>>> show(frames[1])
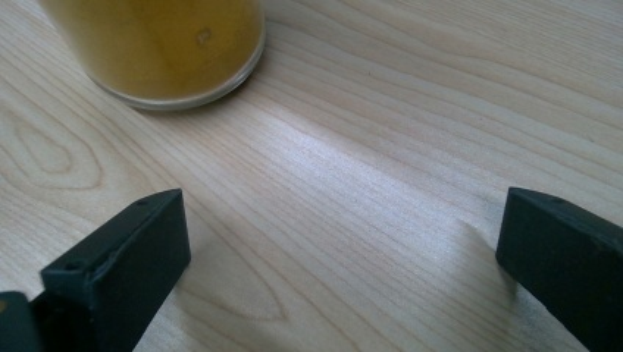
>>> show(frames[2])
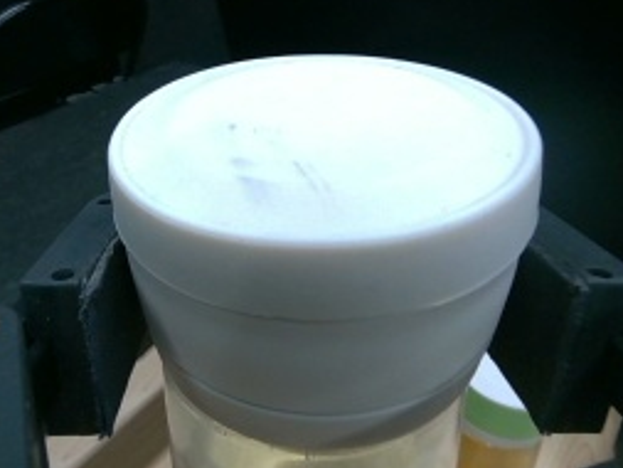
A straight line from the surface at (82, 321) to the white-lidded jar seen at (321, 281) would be 35 millimetres long.
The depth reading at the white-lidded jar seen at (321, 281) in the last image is 60 millimetres.
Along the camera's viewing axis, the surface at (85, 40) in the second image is 964 millimetres out.
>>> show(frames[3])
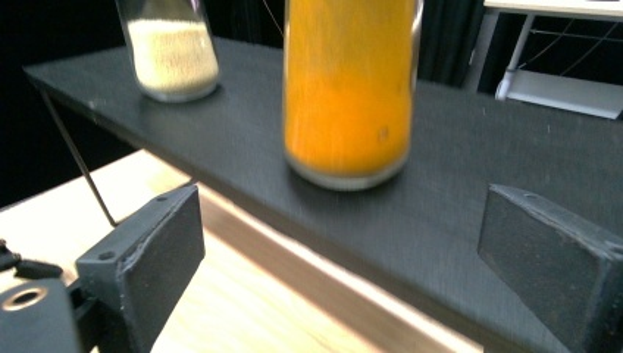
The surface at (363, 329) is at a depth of 248 millimetres.
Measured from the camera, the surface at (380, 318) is 256 millimetres away.
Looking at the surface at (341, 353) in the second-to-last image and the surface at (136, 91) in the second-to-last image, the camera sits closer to the surface at (341, 353) in the second-to-last image.
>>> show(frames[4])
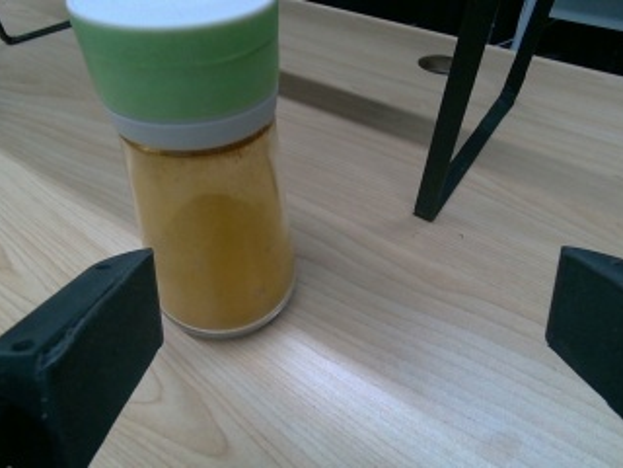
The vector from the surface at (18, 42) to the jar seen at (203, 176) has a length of 463 millimetres.
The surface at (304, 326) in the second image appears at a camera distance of 64 millimetres.
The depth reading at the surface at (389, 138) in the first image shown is 69 millimetres.
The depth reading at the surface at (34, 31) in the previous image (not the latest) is 674 millimetres.
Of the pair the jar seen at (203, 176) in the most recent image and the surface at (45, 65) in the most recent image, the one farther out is the surface at (45, 65) in the most recent image.
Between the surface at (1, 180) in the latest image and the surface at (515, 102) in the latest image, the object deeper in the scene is the surface at (515, 102) in the latest image.
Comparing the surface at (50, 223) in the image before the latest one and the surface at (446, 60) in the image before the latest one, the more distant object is the surface at (446, 60) in the image before the latest one.
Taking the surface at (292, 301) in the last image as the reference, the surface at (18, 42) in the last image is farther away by 231 millimetres.
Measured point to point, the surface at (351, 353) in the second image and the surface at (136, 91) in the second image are 337 millimetres apart.
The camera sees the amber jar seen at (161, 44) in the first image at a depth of 54 millimetres.
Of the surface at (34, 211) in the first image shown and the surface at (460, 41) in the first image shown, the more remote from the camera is the surface at (460, 41) in the first image shown.
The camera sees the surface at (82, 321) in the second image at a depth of 72 millimetres.
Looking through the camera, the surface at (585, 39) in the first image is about 84 millimetres away.
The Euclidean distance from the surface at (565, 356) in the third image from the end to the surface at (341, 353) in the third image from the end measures 34 millimetres.
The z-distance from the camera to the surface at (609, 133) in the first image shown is 70 millimetres.
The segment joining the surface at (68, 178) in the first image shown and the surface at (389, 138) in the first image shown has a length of 67 millimetres.
